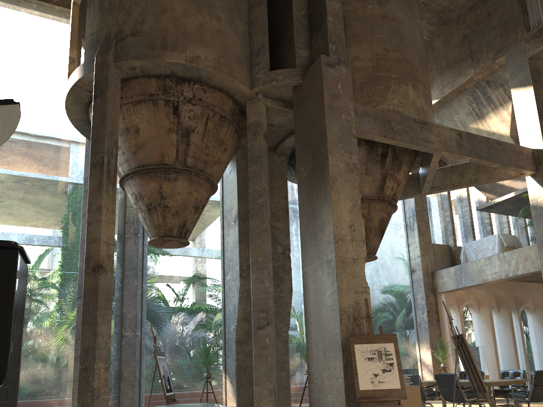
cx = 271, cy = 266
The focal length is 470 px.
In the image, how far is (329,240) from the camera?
24.9ft

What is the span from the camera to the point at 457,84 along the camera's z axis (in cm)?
1431

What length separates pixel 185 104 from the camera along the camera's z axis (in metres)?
8.61

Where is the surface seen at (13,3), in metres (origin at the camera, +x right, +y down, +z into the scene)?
(-20.09, -20.46, 36.29)

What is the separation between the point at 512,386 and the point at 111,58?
9441 mm

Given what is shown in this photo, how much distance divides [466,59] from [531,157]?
423 cm

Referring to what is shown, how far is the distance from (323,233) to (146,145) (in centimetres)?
374

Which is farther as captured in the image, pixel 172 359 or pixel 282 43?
pixel 172 359

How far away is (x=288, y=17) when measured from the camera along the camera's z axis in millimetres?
11366

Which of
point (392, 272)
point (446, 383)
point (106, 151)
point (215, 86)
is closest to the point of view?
point (106, 151)

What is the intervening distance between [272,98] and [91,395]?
647 centimetres

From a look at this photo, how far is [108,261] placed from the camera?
7.31 metres

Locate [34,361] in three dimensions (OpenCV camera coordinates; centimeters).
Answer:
(-1893, 756, 3718)

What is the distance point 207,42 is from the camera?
8.36 meters

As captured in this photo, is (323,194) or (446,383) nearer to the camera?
(323,194)

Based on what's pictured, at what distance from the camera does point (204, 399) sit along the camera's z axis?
3891 cm

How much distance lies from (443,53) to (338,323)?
38.6 ft

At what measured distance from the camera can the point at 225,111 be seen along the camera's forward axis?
9123 millimetres

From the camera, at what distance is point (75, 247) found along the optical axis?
43.0m

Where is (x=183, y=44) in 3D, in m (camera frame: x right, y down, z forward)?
(-1.55, -3.89, 8.16)

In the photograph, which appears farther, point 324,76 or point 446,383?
point 446,383

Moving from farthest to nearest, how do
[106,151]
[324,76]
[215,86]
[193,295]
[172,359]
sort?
[193,295], [172,359], [215,86], [324,76], [106,151]

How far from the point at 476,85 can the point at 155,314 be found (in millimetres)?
32492
